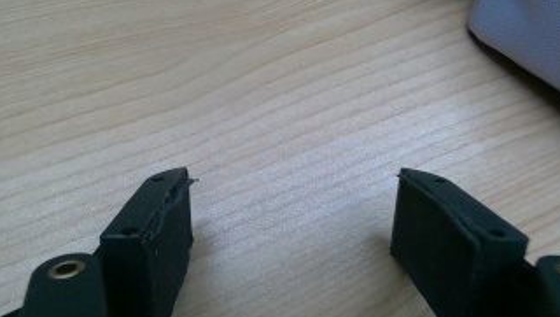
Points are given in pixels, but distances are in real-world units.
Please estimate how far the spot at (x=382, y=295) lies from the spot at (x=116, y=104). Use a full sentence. The vector from the spot at (x=382, y=295) to the spot at (x=116, y=104) has a length of 4.2 inches.
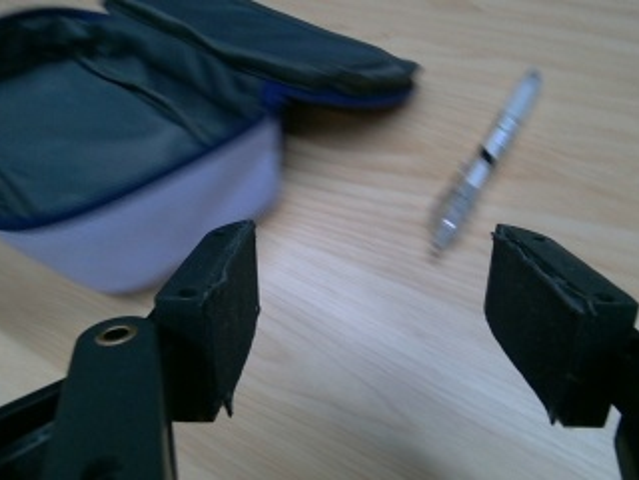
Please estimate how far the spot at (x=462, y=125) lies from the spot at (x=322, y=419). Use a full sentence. The vector from the spot at (x=462, y=125) to the spot at (x=322, y=419) has a length of 6.6 inches.
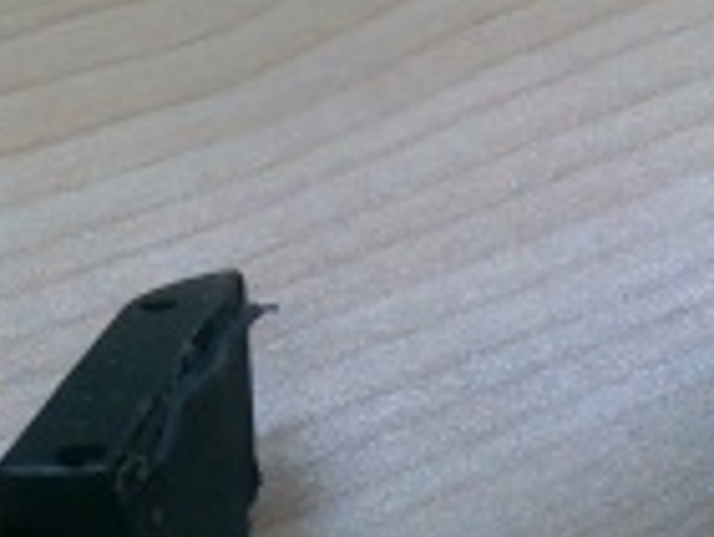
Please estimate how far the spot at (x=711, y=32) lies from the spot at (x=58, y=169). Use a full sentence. The vector from the spot at (x=711, y=32) to the spot at (x=58, y=169) has a length of 3.3 inches.
